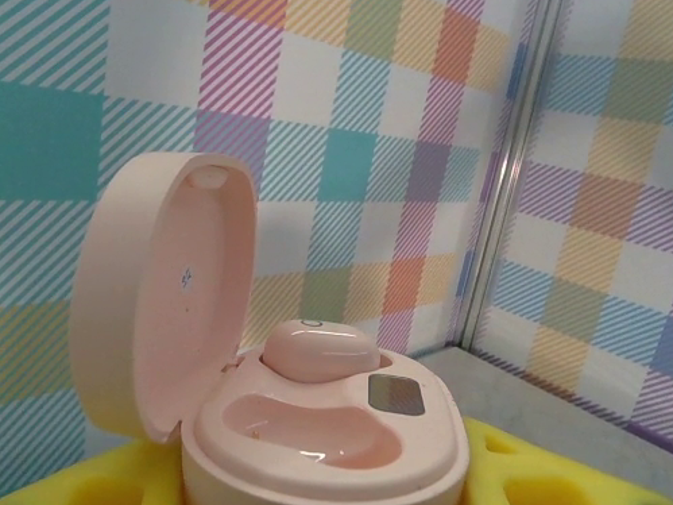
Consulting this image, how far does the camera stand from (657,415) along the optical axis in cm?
80.3

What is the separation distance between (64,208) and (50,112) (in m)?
0.077

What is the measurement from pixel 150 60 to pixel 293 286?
31.0 centimetres

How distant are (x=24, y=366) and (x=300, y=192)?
32.8cm

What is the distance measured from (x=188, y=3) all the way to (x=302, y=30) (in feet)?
0.440

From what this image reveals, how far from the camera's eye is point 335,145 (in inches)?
24.86

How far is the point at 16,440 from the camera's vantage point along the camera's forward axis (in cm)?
45.3

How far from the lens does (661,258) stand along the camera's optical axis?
31.12 inches

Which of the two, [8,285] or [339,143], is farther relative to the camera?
[339,143]

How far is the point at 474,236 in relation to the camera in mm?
952

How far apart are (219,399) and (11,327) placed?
1.417 ft

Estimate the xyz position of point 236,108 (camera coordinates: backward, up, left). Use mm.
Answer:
(-520, 142, 98)

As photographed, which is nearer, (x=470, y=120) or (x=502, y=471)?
(x=502, y=471)

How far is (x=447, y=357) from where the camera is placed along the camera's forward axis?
2.959ft

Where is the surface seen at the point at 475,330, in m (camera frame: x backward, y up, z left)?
(-0.990, -0.144, -0.258)

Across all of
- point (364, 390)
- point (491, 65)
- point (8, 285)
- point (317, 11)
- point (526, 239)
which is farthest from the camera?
point (526, 239)

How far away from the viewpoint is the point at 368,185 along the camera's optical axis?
2.287ft

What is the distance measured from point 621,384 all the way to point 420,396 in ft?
2.921

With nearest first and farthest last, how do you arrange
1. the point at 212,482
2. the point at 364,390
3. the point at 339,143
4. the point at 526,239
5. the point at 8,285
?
the point at 212,482, the point at 364,390, the point at 8,285, the point at 339,143, the point at 526,239

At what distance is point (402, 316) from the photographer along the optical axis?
0.855 m

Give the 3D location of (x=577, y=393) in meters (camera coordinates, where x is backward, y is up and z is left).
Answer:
(-0.884, -0.234, -0.400)

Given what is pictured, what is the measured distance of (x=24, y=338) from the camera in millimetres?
435

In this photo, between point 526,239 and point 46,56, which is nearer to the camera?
point 46,56
